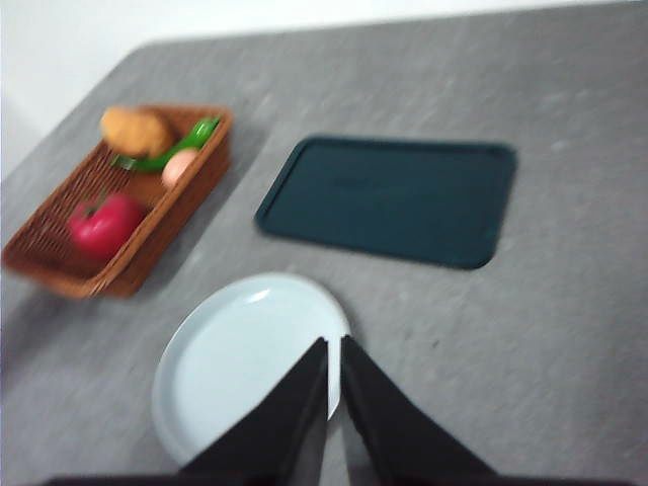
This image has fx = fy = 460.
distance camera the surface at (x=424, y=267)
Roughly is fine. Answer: approx. 43 centimetres
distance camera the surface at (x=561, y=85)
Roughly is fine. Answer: approx. 53 centimetres
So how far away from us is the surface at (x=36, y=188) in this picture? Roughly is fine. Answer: approx. 73 centimetres
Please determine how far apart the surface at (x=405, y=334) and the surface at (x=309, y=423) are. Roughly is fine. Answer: approx. 32 centimetres
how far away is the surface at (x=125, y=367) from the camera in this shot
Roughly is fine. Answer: approx. 46 centimetres
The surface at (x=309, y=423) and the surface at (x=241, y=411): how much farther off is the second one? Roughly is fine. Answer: approx. 31 centimetres
